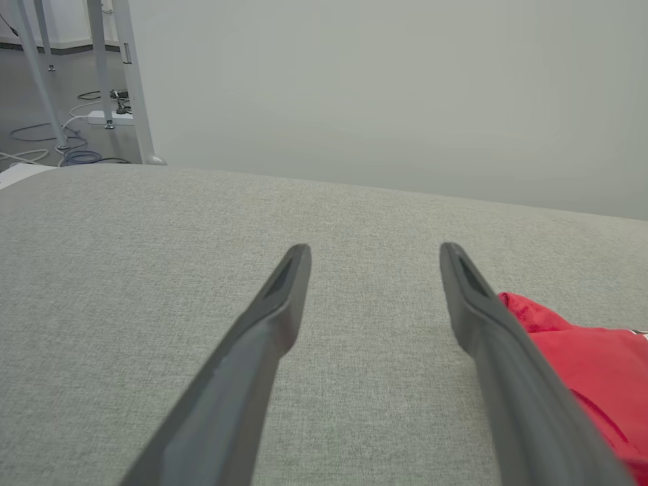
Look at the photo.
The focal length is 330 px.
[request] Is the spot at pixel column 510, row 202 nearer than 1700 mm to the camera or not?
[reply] yes
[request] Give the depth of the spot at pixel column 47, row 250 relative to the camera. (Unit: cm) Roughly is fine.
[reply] Close to 30 cm.
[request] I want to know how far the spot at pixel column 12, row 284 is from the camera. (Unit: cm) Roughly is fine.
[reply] Maybe 26 cm.
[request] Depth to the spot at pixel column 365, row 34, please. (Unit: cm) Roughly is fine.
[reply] About 54 cm.
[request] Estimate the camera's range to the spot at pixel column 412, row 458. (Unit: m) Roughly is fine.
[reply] It's roughly 0.18 m from the lens.
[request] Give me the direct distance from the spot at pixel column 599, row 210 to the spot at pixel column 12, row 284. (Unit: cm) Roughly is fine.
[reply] The distance is about 96 cm.
